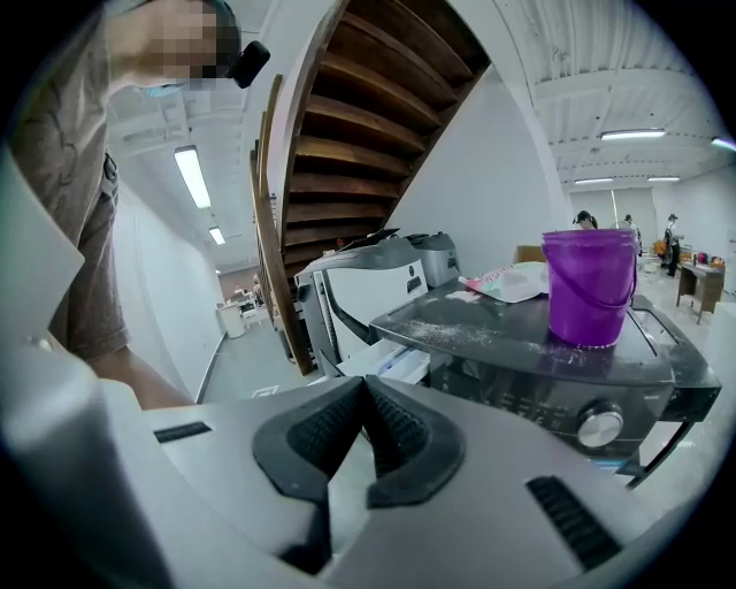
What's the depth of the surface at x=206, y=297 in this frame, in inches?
111.4 inches.
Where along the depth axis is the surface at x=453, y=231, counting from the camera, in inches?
54.6 inches.
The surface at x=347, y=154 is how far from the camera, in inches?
41.6 inches.
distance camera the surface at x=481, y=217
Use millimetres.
1179 millimetres.
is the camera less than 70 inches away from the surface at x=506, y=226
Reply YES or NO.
YES.
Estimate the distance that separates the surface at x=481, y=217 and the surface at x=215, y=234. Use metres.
4.175 metres.
